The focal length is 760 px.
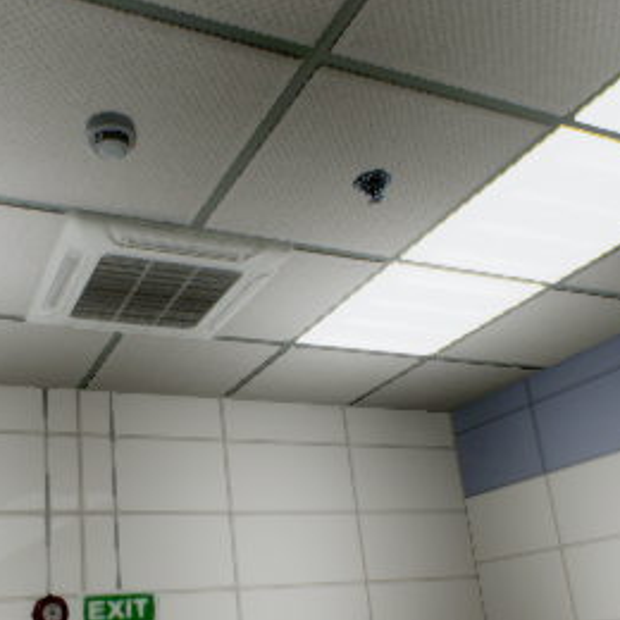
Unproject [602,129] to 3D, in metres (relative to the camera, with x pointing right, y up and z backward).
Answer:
(1.02, 0.61, -3.04)

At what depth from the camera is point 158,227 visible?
123 inches

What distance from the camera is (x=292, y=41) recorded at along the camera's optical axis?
2371 millimetres

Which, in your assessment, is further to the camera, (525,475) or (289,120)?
(525,475)

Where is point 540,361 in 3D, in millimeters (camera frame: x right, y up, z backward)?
(1491, -382, -5288)

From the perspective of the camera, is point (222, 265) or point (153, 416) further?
point (153, 416)

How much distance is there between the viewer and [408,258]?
3.70 meters

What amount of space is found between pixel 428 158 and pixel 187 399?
2.69 metres

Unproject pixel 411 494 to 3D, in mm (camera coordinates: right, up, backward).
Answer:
(738, -1407, -5692)

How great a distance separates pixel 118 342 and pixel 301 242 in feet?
4.32

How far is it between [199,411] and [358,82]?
3.02 meters

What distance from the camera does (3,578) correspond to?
400 cm

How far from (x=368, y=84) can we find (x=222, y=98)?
46 cm

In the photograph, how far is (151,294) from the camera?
3536 millimetres

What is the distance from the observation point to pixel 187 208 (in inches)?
120

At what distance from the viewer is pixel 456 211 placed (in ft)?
11.2

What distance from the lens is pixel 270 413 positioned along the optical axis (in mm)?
5375

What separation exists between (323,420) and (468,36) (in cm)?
351

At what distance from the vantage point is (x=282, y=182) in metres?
2.99

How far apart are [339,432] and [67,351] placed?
225 cm

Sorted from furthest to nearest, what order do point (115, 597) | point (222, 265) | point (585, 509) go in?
1. point (585, 509)
2. point (115, 597)
3. point (222, 265)

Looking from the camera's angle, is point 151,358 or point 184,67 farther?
point 151,358

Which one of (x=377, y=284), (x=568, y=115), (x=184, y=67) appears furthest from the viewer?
(x=377, y=284)
